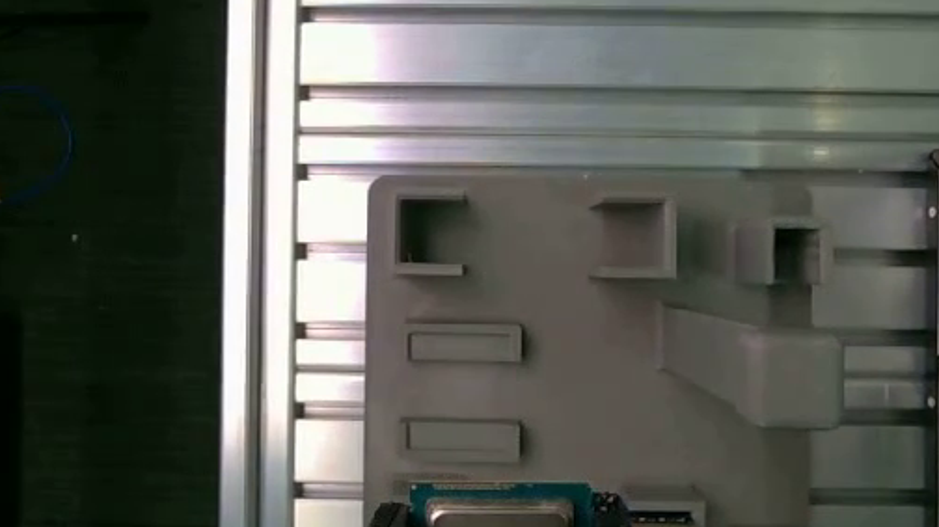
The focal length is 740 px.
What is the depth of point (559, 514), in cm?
14.5
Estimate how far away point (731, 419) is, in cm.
35.9
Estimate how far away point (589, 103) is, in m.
0.37
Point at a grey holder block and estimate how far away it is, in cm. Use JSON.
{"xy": [777, 375], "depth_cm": 22.1}
